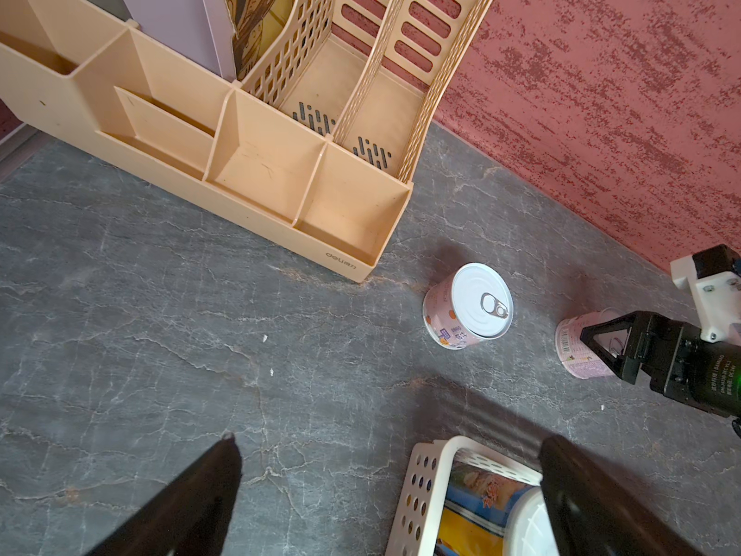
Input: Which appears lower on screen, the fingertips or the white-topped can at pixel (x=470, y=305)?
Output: the fingertips
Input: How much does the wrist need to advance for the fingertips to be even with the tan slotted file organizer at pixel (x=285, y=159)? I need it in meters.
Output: 0.247 meters
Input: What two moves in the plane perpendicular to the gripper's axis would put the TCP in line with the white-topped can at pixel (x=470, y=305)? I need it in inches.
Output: right 3.2 inches / down 3.0 inches
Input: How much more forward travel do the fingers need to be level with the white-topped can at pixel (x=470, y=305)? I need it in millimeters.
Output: 202 millimeters
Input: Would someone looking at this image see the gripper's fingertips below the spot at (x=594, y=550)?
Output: no
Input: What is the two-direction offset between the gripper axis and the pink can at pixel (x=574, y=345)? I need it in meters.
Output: right 0.235 meters / down 0.165 meters
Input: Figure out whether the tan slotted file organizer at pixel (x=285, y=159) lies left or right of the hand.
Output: left
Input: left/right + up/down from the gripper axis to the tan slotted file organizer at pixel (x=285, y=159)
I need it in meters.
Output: left 0.097 meters / up 0.047 meters
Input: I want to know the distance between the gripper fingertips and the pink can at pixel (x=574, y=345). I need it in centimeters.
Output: 38.2 centimeters
